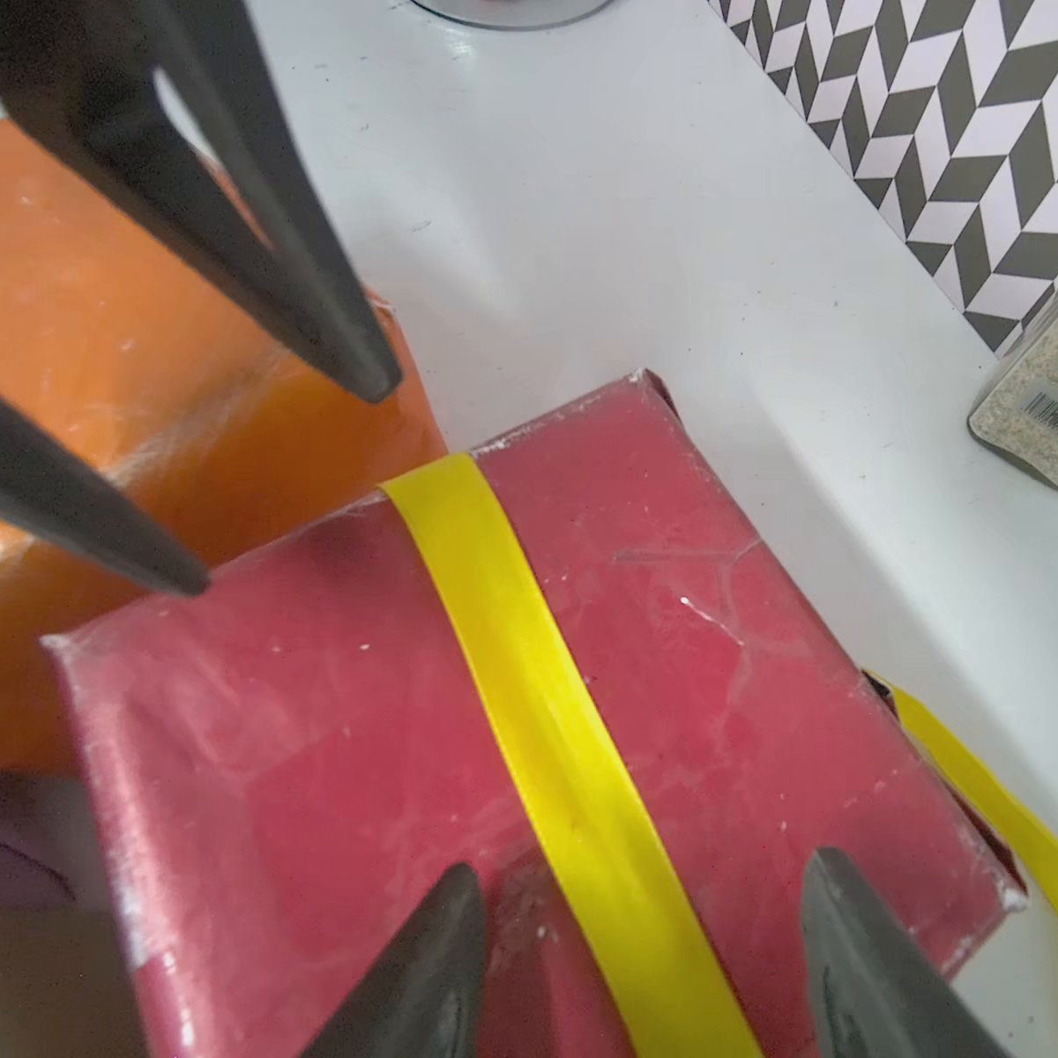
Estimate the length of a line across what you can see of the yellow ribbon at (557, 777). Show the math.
Real size ≈ 1.8 cm
Edges: (520, 795), (616, 749)
Size in pixels = √((616 − 520)² + (795 − 749)²) = 106 px
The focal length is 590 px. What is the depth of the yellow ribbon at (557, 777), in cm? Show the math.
Distance from the camera = focal length × real size ÷ size in pixels = 590 × 1.8 ÷ 106 = 10.0 cm
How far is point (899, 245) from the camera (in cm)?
33.0
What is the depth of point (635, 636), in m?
0.116
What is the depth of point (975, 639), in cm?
22.8
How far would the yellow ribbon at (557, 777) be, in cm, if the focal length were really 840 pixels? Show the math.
Distance from the camera = focal length × real size ÷ size in pixels = 840 × 1.8 ÷ 106 = 14.3 cm
